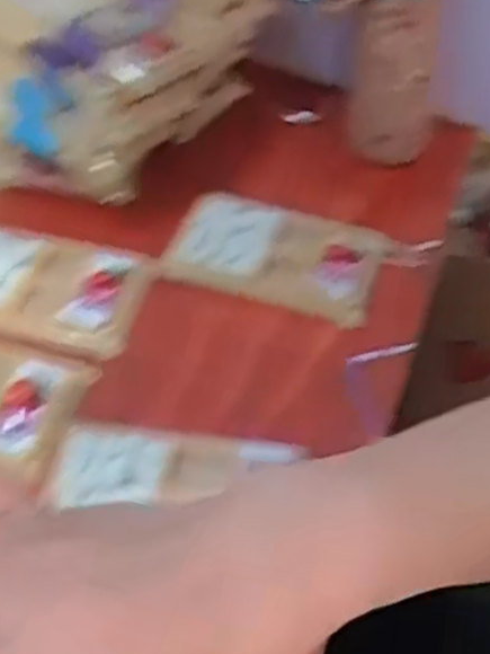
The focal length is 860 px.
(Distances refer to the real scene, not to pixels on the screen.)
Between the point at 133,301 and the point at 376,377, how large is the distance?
0.521 feet

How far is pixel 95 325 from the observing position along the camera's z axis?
53.4cm

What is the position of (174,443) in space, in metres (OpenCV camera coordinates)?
(-0.039, 0.064, 0.466)

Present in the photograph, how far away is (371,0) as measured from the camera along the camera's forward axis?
55.4cm

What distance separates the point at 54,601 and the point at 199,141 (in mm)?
473

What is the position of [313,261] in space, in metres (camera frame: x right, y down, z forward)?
(0.047, -0.045, 0.587)

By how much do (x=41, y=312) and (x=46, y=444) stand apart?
10.4 cm

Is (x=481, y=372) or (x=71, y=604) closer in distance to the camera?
(x=71, y=604)

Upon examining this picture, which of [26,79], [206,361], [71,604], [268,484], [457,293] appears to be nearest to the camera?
[71,604]

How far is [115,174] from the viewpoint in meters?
0.59

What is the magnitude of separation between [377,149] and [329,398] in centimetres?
20.6

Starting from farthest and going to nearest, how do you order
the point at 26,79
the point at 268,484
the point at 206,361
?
the point at 26,79, the point at 206,361, the point at 268,484

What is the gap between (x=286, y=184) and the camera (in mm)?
645

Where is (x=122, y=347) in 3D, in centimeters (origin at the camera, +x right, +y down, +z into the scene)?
(-7.6, 1.3, 53.1)

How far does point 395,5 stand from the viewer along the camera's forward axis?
21.63 inches

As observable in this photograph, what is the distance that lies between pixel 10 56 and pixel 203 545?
0.44 m

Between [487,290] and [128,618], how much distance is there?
1.910ft

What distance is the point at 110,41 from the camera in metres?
0.57

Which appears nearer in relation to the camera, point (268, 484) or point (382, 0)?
point (268, 484)

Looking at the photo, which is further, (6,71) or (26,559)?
(6,71)

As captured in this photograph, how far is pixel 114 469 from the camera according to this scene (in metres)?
0.46

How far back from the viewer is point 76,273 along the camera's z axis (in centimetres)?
56.6

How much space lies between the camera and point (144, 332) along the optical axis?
53.2 centimetres
